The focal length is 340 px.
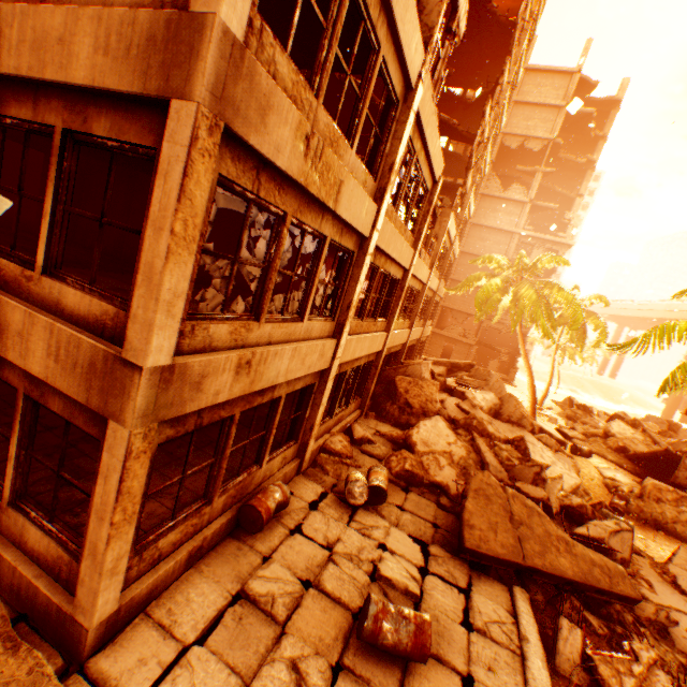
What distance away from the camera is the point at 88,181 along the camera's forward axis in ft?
36.1

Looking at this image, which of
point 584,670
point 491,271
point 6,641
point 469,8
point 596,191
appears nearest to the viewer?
point 6,641

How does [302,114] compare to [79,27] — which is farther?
[302,114]

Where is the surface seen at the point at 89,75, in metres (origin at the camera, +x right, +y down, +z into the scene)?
(-2.39, -2.52, 3.23)

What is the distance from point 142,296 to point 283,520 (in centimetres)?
529

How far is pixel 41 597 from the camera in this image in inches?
158

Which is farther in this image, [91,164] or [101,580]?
[91,164]

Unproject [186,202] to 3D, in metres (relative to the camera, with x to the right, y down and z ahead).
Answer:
(-1.39, -1.25, 3.03)

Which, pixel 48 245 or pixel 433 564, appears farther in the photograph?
pixel 433 564

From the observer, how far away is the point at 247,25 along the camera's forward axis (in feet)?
10.3

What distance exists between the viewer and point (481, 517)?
7457mm

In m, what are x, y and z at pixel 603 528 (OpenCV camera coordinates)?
(6.39, 4.54, 8.43)

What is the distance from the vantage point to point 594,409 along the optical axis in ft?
97.7

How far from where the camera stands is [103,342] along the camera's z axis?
3.47 metres

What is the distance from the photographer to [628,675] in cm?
538

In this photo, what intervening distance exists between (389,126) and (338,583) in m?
8.41

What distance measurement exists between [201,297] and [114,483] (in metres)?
5.44

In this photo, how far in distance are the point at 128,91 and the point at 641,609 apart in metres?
12.6

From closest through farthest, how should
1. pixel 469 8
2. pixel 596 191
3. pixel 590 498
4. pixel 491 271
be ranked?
pixel 590 498
pixel 469 8
pixel 491 271
pixel 596 191

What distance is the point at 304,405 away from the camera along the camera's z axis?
7.91m

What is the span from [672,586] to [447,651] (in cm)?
750

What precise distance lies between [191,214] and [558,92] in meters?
45.1

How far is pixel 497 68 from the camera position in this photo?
22.8 metres
